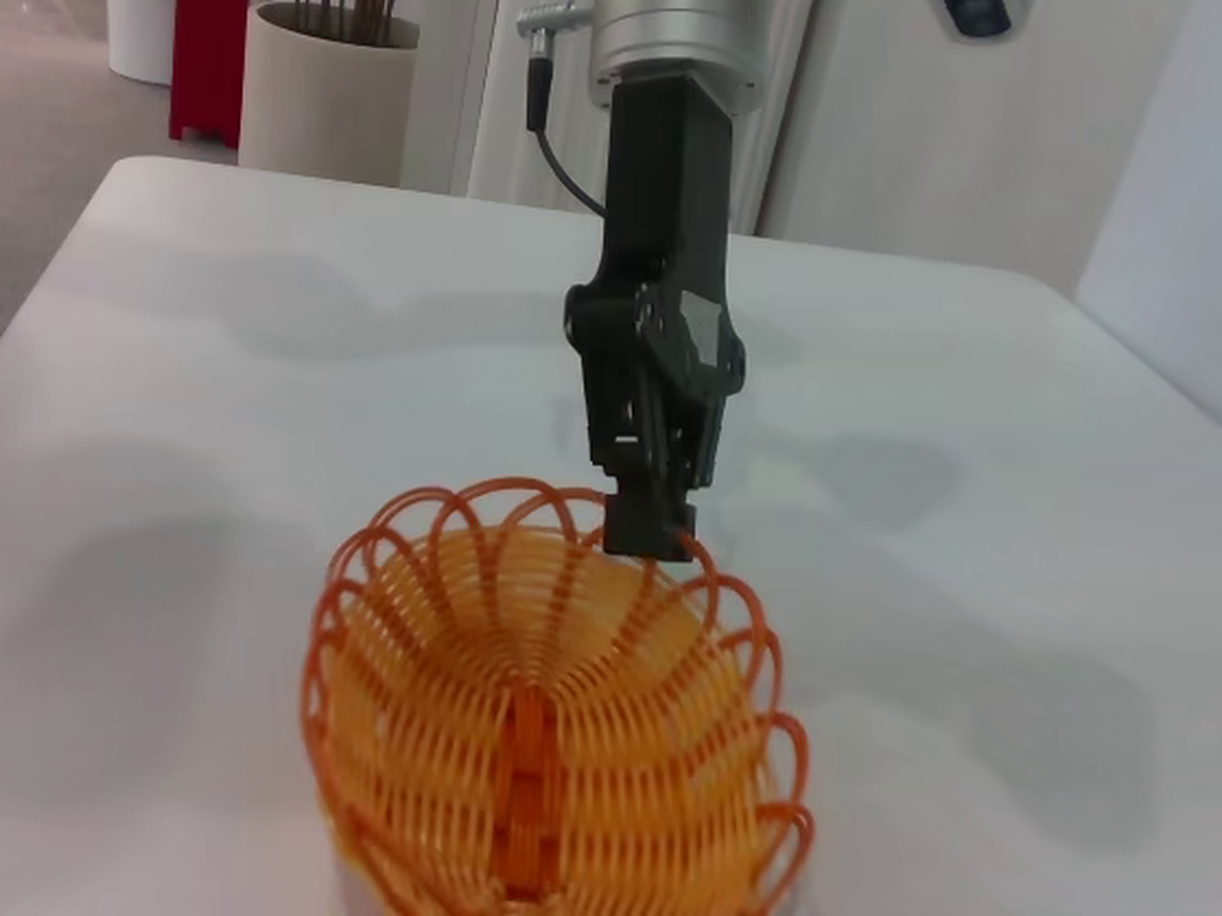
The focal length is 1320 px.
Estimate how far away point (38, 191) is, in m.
2.708
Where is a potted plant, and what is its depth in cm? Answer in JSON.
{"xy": [331, 57], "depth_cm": 209.9}
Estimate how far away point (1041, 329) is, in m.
0.782
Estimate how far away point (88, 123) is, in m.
3.158
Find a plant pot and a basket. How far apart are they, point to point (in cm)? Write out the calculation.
Plant pot: at (326, 106), depth ≈ 213.7 cm
Basket: at (549, 731), depth ≈ 37.4 cm
Difference across the image ≈ 65.5 cm
Depth difference = 213.7 - 37.4 = 176.3 cm
Total distance = √(difference across the image² + depth difference²) = √(65.5² + 176.3²) = 188.1 cm
